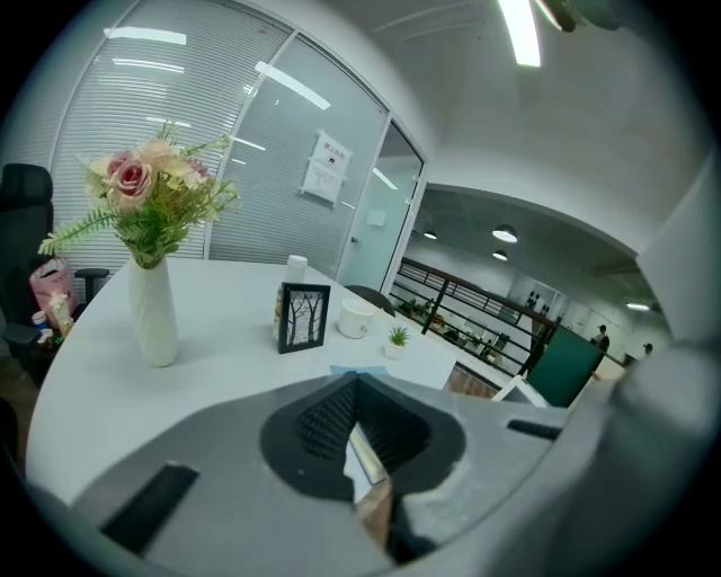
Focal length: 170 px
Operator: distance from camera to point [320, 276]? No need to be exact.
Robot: Along the camera's viewing axis, point [320, 276] is 99 cm out.
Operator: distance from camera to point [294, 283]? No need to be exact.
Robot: Along the camera's viewing axis, point [294, 283] is 32 cm out.
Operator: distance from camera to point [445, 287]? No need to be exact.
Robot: Along the camera's viewing axis, point [445, 287] is 202 cm out.
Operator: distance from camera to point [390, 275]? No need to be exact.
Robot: Along the camera's viewing axis, point [390, 275] is 233 cm out.
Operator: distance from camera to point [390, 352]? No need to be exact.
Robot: Along the camera's viewing axis, point [390, 352] is 43 cm out.
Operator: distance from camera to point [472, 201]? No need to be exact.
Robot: Along the camera's viewing axis, point [472, 201] is 347 cm out.
